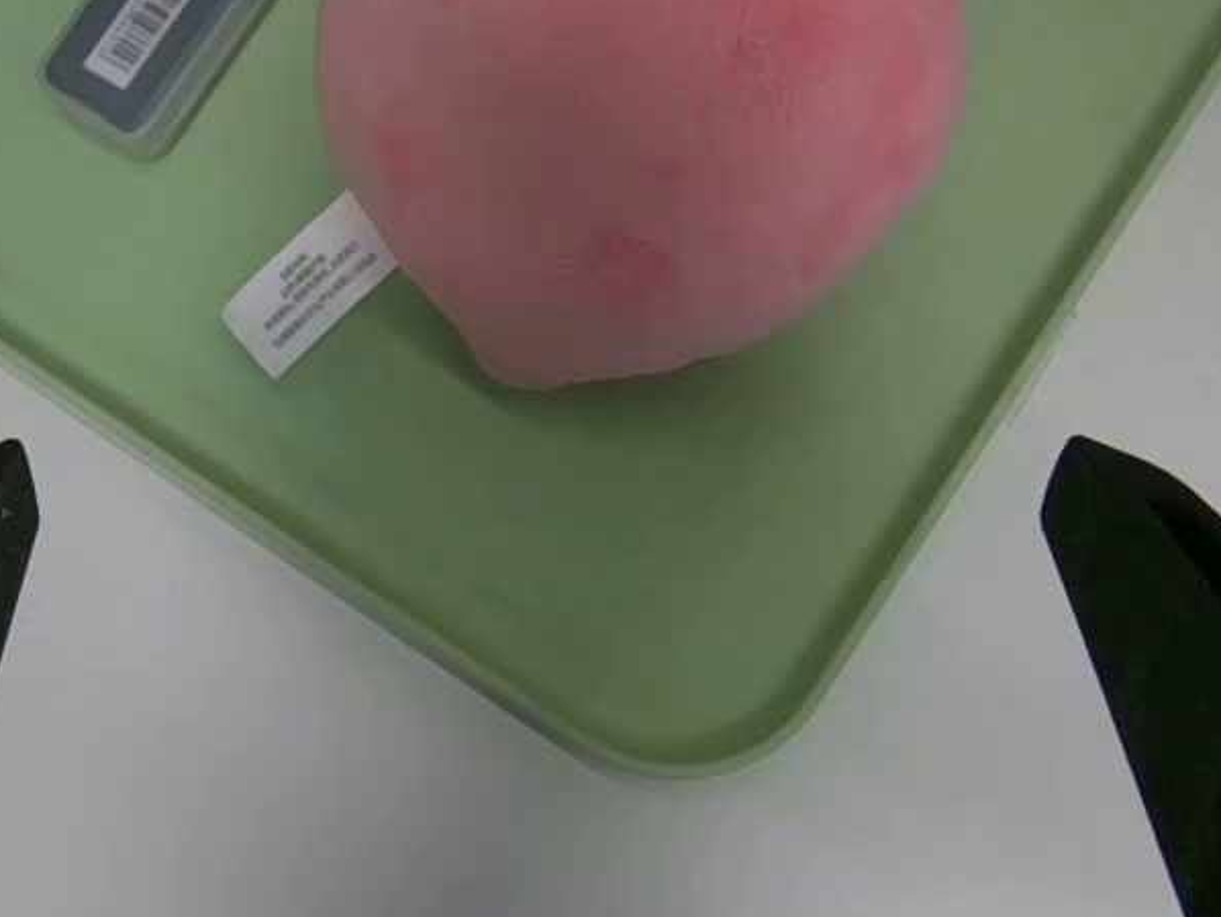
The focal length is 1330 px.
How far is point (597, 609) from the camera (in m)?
0.293
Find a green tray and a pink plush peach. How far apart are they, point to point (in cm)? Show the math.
Green tray: at (631, 544), depth ≈ 29.4 cm
Pink plush peach: at (642, 13), depth ≈ 22.3 cm
Offset across the image ≈ 9.0 cm
Depth offset = 29.4 - 22.3 = 7.1 cm
Distance = √(offset across the image² + depth offset²) = √(9.0² + 7.1²) = 11.5 cm
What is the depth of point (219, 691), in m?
0.306
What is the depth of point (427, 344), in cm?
30.8
